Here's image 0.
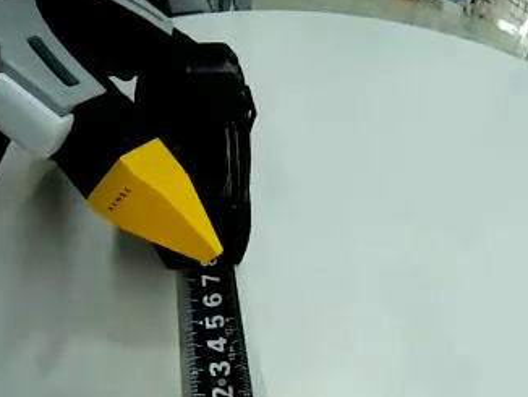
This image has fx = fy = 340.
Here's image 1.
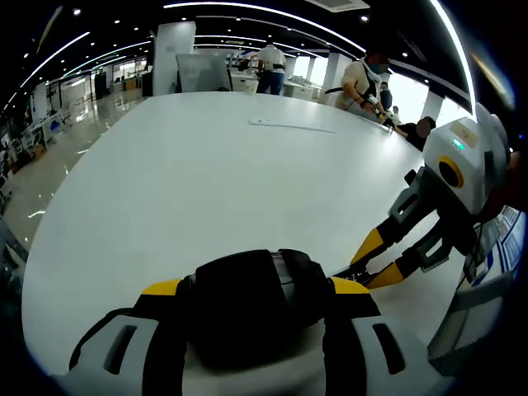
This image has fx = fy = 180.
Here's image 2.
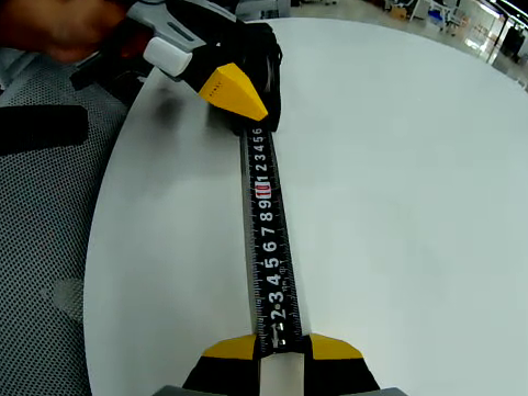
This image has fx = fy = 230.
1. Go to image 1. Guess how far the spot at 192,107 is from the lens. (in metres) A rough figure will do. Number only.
0.53
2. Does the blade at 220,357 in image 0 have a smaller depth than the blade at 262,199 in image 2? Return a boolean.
true
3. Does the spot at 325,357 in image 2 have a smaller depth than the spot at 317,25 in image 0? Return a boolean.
true
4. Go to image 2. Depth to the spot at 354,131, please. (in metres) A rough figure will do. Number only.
0.19
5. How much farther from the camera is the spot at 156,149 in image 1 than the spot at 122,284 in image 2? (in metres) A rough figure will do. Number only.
0.16
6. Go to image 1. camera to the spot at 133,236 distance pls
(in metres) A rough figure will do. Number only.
0.16
